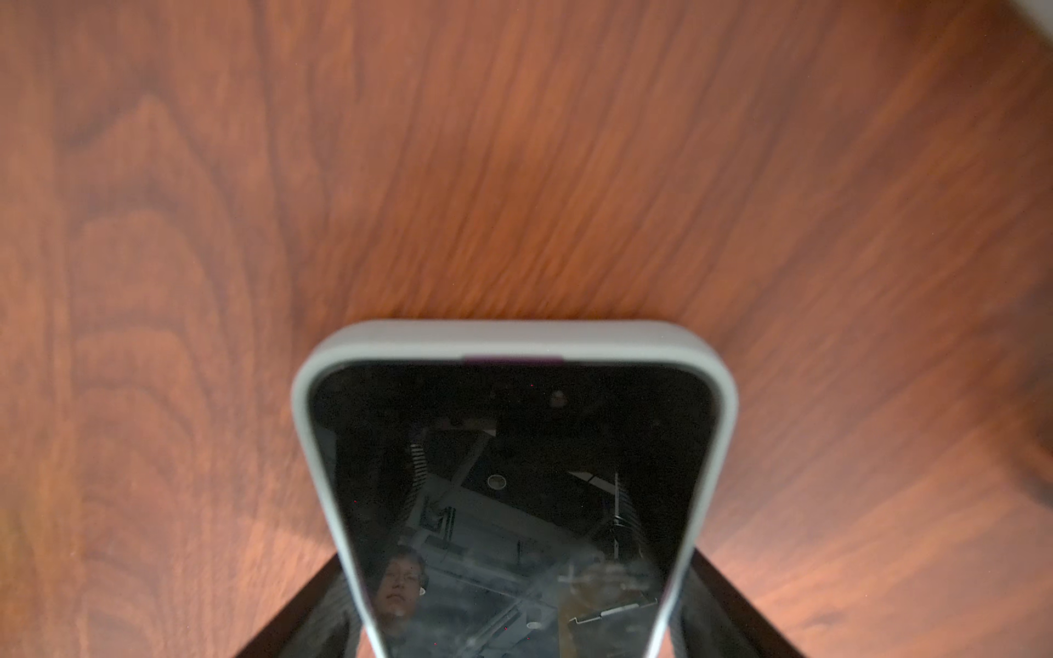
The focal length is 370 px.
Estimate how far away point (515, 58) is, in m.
0.049
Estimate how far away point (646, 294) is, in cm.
6.4
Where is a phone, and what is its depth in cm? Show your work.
Pixel: (513, 451)
Endpoints: (317, 489), (713, 489)
Size in the image = 713 - 317 = 396 px
Real size ≈ 7.5 cm
Distance = focal length * real size / size in the image = 370 * 7.5 / 396 = 7.0 cm
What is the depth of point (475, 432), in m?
0.066
